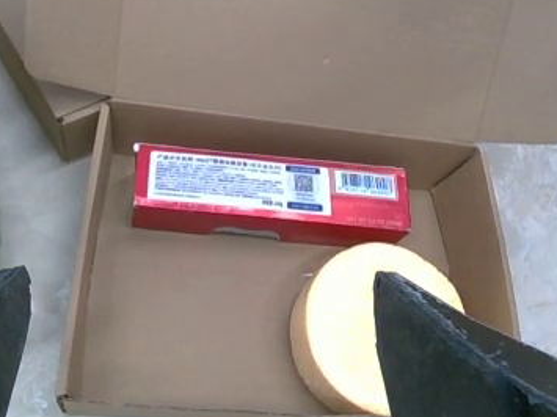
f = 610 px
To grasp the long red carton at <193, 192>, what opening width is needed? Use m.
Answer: approx. 0.054m
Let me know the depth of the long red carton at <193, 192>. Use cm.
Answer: approx. 38.9cm
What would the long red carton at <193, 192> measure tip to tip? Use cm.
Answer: approx. 18.3cm
